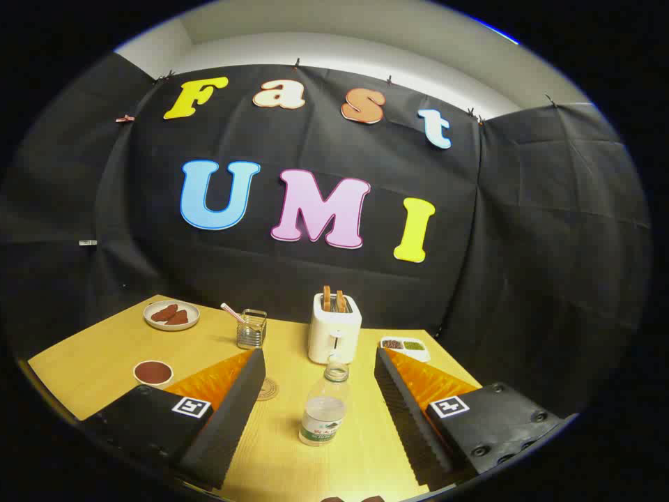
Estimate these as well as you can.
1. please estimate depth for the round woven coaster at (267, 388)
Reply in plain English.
Approximately 37.9 cm.
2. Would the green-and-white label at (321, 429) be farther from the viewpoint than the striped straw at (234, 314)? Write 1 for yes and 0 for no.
0
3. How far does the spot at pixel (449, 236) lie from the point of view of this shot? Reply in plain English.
90.5 cm from the camera.
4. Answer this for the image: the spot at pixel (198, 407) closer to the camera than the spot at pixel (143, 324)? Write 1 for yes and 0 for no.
1
